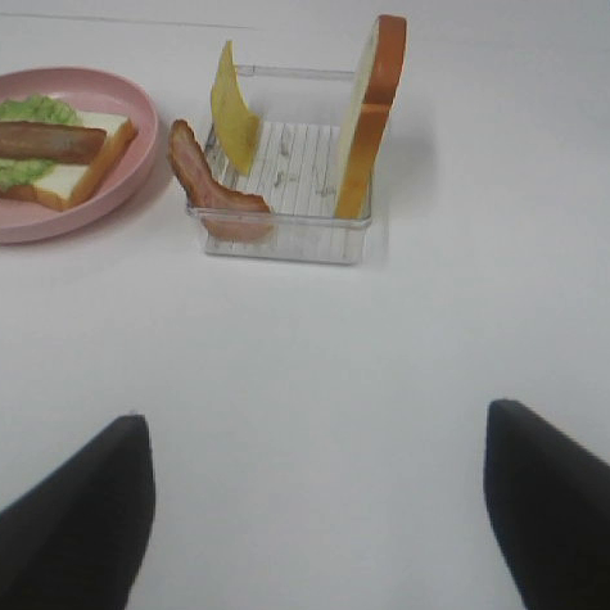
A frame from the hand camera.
If we only count the gripper's forward direction, how far is the bread slice near (358, 138) from the fingertips (centimetres)? Leave out the unit.
Answer:
34.4
Estimate the sideways and vertical offset of the bread slice near (358, 138) from the gripper's line of sight. In centimetres, please.
Answer:
4.0 to the right; 0.9 up
